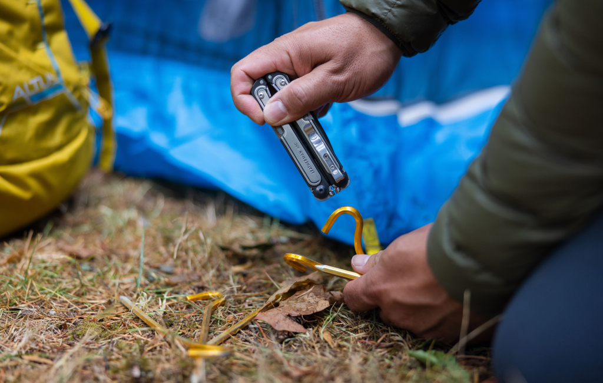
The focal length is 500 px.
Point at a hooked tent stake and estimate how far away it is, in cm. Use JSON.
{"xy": [357, 225], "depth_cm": 41.2}
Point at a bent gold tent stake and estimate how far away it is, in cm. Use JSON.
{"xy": [185, 341], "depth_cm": 32.8}
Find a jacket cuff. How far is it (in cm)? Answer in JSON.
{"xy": [384, 31], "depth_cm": 39.9}
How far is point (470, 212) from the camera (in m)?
0.292
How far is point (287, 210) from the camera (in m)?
0.550
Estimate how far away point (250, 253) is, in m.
0.489
